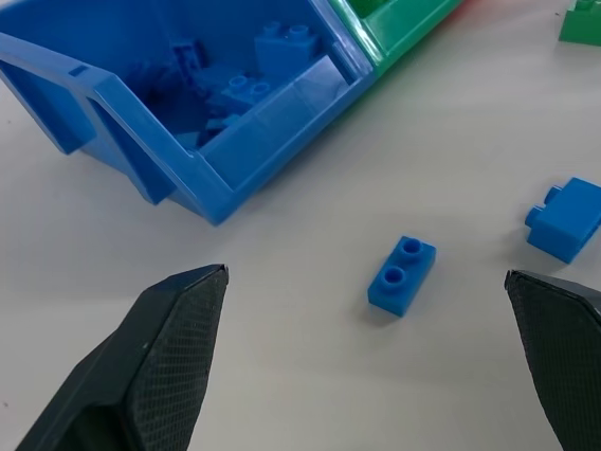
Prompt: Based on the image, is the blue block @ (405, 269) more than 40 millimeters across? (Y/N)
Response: N.

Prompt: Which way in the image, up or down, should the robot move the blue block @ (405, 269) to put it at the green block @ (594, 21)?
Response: Up.

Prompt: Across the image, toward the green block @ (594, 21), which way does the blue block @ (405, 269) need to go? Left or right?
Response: Right.

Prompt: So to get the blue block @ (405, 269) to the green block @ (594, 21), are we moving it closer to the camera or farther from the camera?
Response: Farther.

